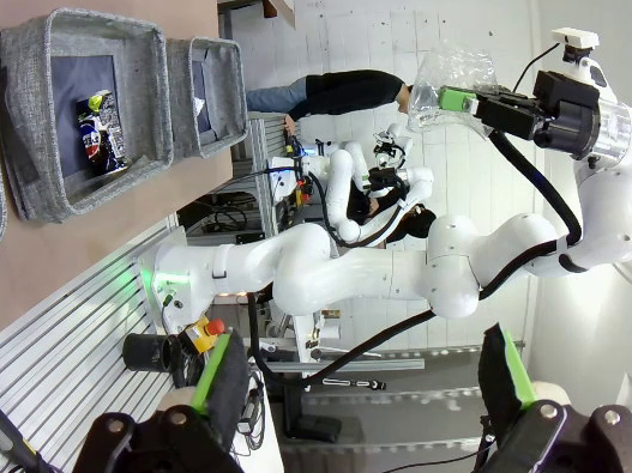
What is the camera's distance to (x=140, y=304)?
35.82 inches

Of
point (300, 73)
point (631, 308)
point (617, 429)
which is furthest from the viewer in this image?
point (300, 73)

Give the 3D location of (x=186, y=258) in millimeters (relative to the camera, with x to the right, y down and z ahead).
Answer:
(-297, 50, 969)

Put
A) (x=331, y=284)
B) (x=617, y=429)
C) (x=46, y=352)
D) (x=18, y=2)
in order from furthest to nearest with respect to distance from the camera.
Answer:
(x=331, y=284) > (x=46, y=352) > (x=18, y=2) > (x=617, y=429)

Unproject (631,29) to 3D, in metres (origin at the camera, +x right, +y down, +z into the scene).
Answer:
(1.663, -1.103, 1.684)

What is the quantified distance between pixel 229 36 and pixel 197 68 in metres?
3.011

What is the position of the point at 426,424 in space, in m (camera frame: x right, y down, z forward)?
(0.889, 1.552, 3.274)

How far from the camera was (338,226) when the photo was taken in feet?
6.622

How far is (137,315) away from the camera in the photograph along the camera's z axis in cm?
89.0

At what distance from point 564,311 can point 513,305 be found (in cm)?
84.2

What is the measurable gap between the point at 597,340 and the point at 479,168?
70.24 inches

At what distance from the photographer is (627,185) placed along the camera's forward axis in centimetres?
43.5

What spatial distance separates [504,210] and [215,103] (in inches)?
129.52

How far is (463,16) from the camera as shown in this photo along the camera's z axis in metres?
3.160

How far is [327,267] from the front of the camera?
0.869 meters

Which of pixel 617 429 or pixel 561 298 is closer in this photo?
pixel 617 429

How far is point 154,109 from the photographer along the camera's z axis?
0.627 metres

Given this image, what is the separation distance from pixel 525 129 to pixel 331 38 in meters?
3.358

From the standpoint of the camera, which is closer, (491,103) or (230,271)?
(491,103)

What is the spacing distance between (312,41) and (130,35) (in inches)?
124.83

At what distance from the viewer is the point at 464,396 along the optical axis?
136.94 inches

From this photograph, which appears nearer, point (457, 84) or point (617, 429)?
point (617, 429)

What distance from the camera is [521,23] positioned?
10.158 ft
